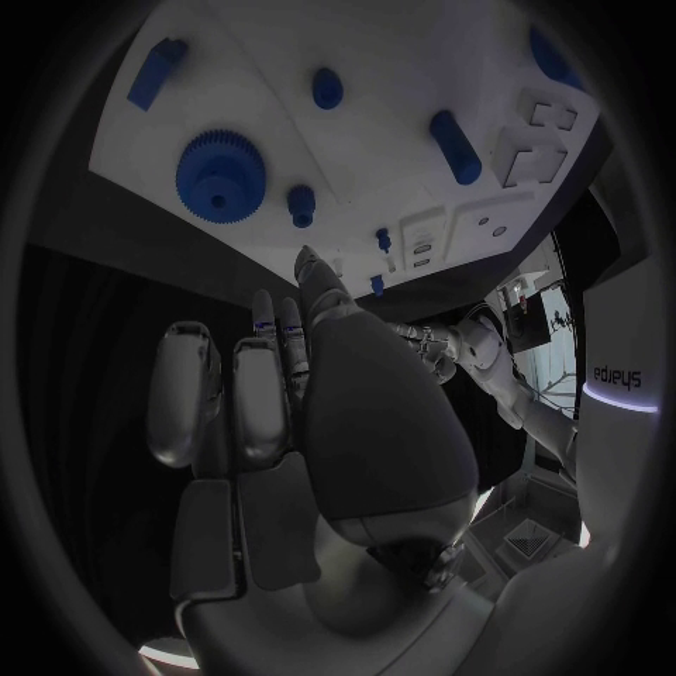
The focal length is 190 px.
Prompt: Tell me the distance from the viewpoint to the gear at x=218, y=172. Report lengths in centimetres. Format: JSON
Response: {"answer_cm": 8.2}

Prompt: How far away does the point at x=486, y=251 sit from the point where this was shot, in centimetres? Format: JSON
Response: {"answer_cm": 24.4}

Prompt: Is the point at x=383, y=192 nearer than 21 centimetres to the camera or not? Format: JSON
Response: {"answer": true}

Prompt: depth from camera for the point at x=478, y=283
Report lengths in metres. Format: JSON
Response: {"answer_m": 0.406}

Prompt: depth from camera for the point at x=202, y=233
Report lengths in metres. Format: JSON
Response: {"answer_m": 0.140}

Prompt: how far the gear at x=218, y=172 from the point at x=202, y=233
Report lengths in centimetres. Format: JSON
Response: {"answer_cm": 8.0}

